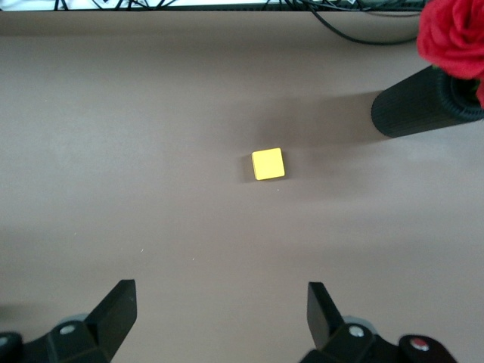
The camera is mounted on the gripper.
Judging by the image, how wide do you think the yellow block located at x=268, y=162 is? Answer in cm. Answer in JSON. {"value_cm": 5.2}
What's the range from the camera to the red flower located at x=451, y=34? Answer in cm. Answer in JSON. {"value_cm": 28.0}
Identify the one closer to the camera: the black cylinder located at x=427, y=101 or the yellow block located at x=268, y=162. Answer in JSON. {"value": "black cylinder"}
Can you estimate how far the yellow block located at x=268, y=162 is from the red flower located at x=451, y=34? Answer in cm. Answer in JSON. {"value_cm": 30.1}
